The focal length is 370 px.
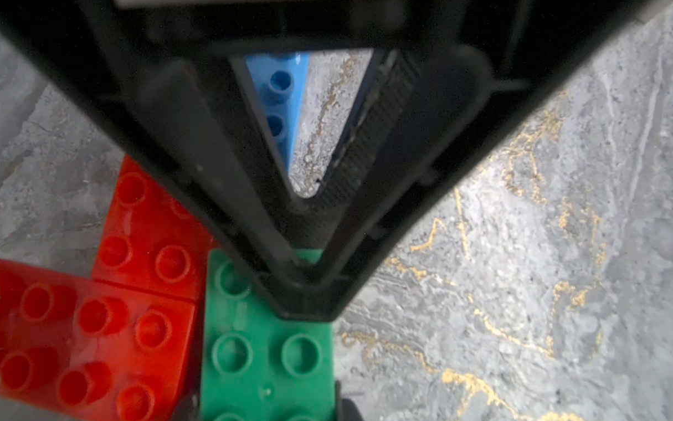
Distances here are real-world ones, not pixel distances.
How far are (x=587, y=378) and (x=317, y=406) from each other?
0.330ft

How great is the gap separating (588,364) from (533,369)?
0.02 meters

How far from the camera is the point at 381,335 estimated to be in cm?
13.3

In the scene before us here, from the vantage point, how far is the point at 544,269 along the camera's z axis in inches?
5.73

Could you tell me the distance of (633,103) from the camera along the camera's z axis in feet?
0.54

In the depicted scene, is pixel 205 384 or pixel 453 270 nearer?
pixel 205 384

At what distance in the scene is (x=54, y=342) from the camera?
0.08 meters

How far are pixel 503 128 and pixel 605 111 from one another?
0.434 ft

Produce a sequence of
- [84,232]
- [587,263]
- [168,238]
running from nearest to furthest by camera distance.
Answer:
1. [168,238]
2. [84,232]
3. [587,263]

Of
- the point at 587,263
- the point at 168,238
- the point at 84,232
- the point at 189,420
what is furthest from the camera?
the point at 587,263

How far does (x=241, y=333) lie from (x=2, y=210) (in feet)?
0.39

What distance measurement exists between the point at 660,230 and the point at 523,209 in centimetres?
4.6

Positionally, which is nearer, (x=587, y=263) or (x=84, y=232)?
(x=84, y=232)

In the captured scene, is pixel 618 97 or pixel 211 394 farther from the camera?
pixel 618 97

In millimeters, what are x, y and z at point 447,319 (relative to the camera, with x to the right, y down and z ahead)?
(36, 35, 137)

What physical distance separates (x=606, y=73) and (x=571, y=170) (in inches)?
1.67

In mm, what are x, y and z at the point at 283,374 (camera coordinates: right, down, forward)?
(-13, 36, 85)

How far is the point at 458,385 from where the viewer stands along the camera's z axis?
13.2 cm

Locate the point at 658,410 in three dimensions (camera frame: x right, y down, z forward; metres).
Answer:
(0.100, 0.060, 0.139)

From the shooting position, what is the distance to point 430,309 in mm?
137

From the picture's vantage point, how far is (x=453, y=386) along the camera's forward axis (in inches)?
5.21

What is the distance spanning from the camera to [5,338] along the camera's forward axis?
8.1 cm

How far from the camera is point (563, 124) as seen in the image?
160mm
